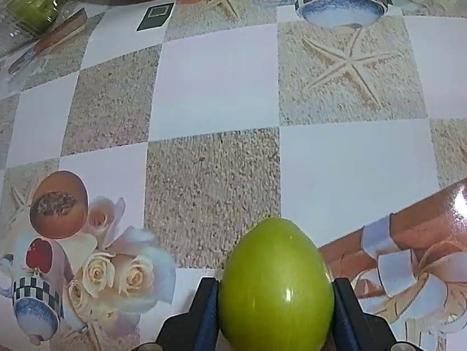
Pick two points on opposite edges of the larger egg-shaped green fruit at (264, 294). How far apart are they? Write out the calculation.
Actual span ≈ 3.8 cm
Endpoints: (220, 289), (334, 302)
Span in pixels = sqrt((334 - 220)^2 + (302 - 289)^2) = 115 px
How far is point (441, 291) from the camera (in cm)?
12.1
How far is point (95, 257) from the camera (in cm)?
15.8
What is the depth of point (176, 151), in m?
0.160
